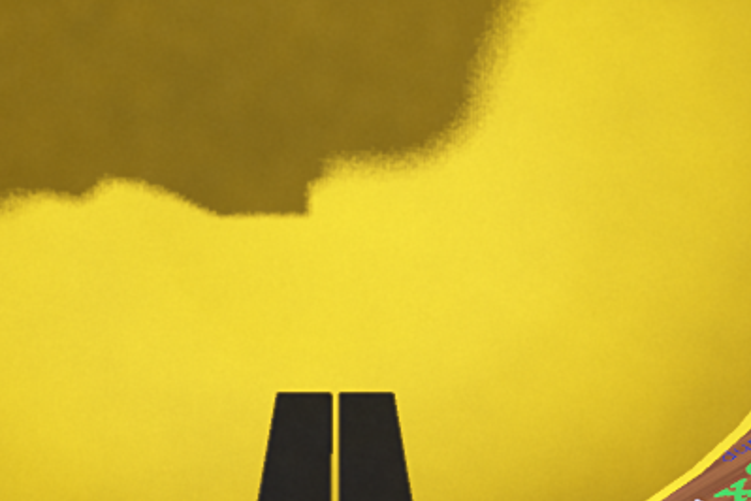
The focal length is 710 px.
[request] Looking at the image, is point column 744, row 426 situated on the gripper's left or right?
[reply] Right.
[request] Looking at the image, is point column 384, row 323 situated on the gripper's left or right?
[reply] Right.
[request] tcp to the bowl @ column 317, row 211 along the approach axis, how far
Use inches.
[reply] 2.2 inches.
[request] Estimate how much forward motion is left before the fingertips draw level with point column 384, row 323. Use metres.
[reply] 0.056 metres.
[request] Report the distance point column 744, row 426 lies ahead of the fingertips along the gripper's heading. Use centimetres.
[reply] 2.0 centimetres.
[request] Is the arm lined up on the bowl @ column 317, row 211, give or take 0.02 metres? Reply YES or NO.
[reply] YES.
